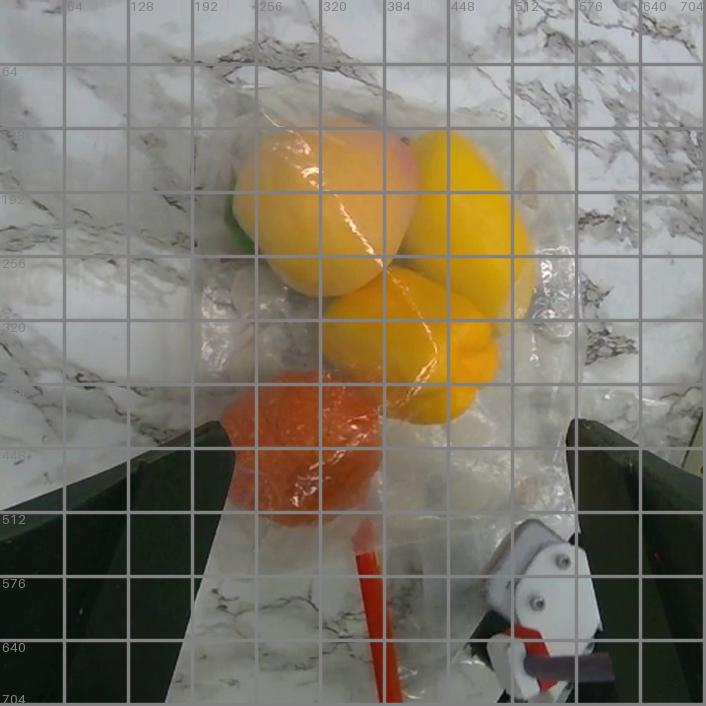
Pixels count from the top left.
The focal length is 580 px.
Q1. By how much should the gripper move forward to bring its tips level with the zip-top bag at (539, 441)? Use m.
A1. 0.134 metres

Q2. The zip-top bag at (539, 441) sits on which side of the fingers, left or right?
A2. right

